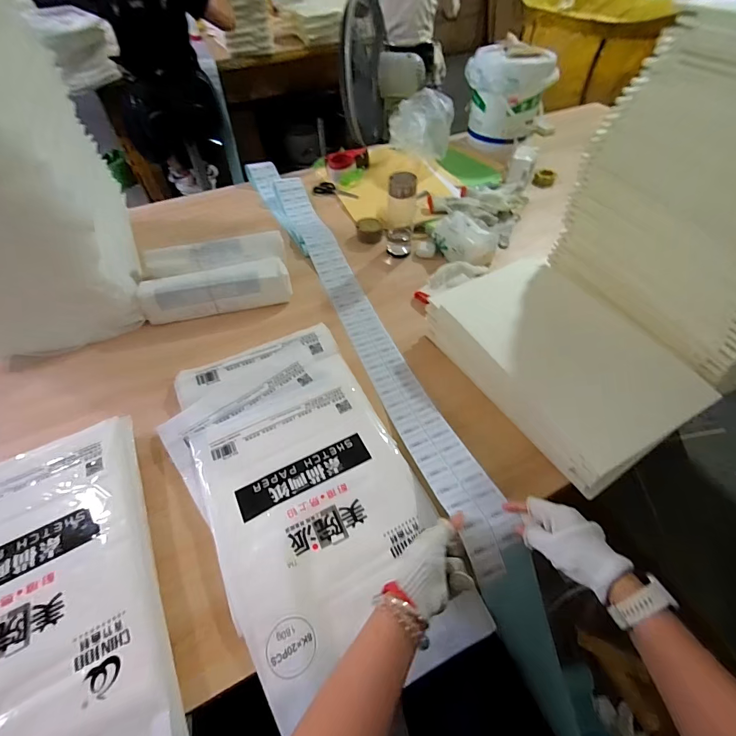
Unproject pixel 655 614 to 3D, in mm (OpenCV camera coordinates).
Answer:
(278, 238, 359)

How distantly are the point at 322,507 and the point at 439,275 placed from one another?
55.9 cm

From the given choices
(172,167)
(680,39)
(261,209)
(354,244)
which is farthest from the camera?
(172,167)

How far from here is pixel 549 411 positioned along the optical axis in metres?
0.536

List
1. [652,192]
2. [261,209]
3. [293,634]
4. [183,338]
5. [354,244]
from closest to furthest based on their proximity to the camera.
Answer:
1. [293,634]
2. [652,192]
3. [183,338]
4. [354,244]
5. [261,209]

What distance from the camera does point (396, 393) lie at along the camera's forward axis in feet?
2.231

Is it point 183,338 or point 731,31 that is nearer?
point 731,31

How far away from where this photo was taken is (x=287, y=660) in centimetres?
43.4

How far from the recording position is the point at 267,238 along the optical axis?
2.777 ft

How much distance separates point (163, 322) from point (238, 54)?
6.720ft

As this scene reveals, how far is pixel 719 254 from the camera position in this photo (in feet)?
1.787

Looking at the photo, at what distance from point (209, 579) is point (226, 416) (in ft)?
0.814

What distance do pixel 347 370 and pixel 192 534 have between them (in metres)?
0.363

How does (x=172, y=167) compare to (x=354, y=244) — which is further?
(x=172, y=167)

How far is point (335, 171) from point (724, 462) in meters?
1.722

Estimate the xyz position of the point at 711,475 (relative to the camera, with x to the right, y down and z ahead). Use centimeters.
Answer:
(129.3, 40.6, 140.0)

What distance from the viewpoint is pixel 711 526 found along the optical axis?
57.43 inches

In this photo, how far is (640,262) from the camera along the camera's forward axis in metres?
0.661

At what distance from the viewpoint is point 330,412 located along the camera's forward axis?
635 millimetres

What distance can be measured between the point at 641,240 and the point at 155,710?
3.105 feet

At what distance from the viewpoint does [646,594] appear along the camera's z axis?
36.9 cm

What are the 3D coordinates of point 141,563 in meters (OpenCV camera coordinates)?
(-0.291, 0.251, 0.477)

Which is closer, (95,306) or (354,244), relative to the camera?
(95,306)
